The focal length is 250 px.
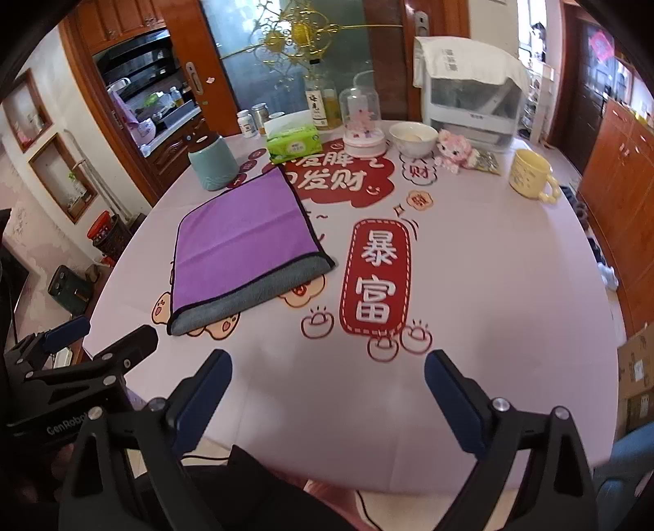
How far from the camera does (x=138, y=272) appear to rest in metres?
0.473

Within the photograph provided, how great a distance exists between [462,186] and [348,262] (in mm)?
305

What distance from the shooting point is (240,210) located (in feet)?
1.633

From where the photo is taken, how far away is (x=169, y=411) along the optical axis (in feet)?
0.215

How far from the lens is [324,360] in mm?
307

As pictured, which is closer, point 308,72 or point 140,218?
point 308,72

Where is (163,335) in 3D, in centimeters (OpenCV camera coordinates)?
(-29.1, 9.8, 36.7)

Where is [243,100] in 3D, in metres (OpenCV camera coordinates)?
(-0.309, -0.661, 0.701)

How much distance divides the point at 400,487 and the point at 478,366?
17.7cm

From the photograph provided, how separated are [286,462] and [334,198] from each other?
1.476 feet

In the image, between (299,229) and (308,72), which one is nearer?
(299,229)

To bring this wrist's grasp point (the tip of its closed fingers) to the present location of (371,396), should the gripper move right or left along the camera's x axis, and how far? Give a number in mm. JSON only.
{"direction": "right", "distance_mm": 51}

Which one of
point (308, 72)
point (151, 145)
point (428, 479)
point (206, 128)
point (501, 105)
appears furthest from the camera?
point (206, 128)

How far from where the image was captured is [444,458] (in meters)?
0.213

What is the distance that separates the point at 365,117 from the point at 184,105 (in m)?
1.701

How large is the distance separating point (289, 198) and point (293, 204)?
22 mm

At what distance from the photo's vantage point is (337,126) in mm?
667

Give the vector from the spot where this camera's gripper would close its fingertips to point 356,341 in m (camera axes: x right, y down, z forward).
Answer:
(0.035, 0.041, 0.185)

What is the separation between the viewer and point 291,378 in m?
0.301

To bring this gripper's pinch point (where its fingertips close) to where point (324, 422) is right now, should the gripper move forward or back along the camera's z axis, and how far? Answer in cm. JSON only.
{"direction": "forward", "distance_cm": 13.5}

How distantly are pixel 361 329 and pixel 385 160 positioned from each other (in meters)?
0.409

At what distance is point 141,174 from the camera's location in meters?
1.049

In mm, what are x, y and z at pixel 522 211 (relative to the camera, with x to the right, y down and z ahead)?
(394, -140, 380)

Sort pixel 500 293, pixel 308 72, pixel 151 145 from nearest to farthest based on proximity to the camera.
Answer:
pixel 500 293
pixel 308 72
pixel 151 145

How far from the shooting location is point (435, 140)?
0.456 meters

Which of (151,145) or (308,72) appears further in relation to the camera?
(151,145)

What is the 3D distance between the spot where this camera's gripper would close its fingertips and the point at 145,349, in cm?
11.5
